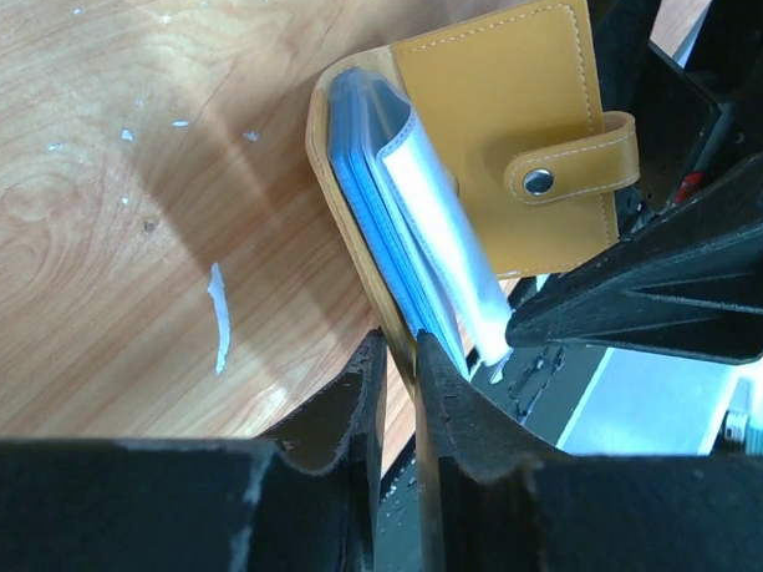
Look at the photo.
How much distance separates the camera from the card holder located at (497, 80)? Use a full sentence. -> Measured from the camera, the card holder located at (497, 80) is 16.6 centimeters away.
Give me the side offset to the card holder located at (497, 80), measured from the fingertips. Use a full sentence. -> With respect to the gripper tips, the lateral displacement of the card holder located at (497, 80) is 2.9 centimeters to the right.
